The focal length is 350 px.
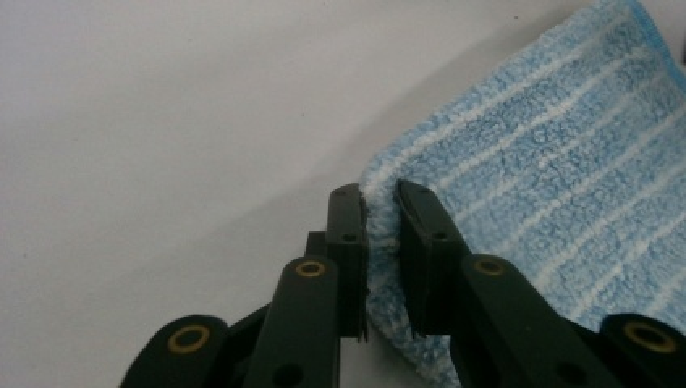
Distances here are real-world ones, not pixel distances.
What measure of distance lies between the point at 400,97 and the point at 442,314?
3.94 inches

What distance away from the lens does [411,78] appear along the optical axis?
0.154 m

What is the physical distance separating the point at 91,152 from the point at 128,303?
0.051 metres

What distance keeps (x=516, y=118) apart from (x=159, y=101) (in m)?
0.122

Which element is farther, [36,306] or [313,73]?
[313,73]

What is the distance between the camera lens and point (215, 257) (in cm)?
10.6

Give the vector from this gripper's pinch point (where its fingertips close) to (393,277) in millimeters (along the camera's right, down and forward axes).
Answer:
(3, 14, -23)

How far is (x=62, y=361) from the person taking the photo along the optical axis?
0.088 metres

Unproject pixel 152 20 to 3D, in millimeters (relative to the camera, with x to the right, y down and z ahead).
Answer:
(-75, -69, 138)

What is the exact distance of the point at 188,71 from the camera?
0.431ft

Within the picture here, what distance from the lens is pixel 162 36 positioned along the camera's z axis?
5.34 inches

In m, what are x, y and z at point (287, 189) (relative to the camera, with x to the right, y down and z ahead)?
(-0.019, -0.002, 0.120)

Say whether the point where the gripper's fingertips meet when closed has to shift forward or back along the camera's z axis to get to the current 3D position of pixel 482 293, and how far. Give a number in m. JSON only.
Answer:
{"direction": "back", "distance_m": 0.055}

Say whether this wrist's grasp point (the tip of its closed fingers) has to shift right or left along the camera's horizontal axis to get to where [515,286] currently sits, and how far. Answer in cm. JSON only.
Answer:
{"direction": "right", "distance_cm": 2.0}

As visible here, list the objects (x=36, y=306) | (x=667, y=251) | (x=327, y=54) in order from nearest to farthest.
(x=36, y=306) < (x=667, y=251) < (x=327, y=54)

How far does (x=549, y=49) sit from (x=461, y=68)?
0.045m

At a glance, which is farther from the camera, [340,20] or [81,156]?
[340,20]

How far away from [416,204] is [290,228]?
0.047 meters

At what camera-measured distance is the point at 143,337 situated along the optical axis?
9.3cm

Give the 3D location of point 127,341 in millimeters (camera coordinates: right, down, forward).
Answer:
(-57, 39, 92)

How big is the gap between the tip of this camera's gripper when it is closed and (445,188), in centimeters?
2.5

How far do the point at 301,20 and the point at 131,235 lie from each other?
0.112 meters

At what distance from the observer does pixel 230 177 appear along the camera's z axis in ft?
0.385

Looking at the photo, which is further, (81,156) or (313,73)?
(313,73)

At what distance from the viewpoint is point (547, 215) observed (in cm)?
10.9

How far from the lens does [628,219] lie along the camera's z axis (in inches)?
4.53

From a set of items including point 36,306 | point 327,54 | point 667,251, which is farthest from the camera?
point 327,54
